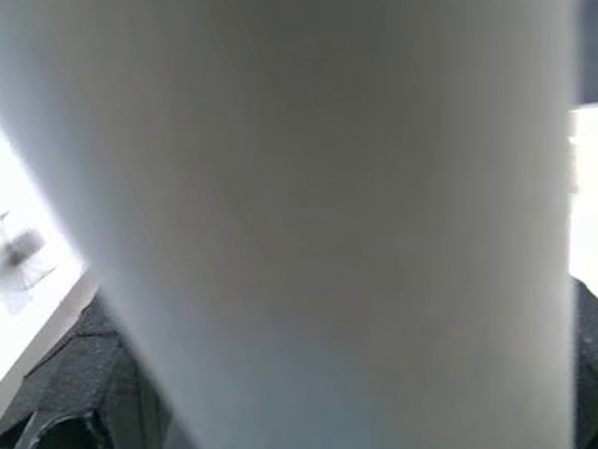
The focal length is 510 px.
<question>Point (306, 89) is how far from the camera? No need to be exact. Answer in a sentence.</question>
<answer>From where the picture was taken, point (306, 89) is about 4 centimeters away.</answer>
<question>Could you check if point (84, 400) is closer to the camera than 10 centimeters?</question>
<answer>Yes.</answer>
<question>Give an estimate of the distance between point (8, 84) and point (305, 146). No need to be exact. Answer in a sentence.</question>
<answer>As the crow flies, point (8, 84) to point (305, 146) is 3 centimeters.</answer>
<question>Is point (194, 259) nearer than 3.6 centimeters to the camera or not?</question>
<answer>No.</answer>
